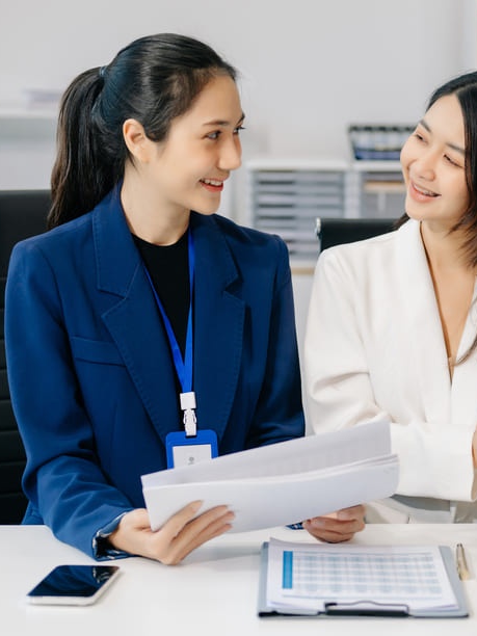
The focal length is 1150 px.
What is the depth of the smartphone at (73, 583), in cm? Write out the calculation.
Edges: (27, 599), (119, 567)
Physical size across the line of sight ≈ 11.0 cm
Size in pixels = √((119 - 27)² + (599 - 567)²) = 97 px
Distance from the camera = focal length × physical size / size in pixels = 1150 × 11.0 / 97 = 130.4 cm
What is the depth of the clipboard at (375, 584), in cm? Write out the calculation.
Edges: (259, 578), (462, 581)
Physical size across the line of sight ≈ 22.1 cm
Size in pixels = √((462 - 259)² + (581 - 578)²) = 203 px
Distance from the camera = focal length × physical size / size in pixels = 1150 × 22.1 / 203 = 125.2 cm
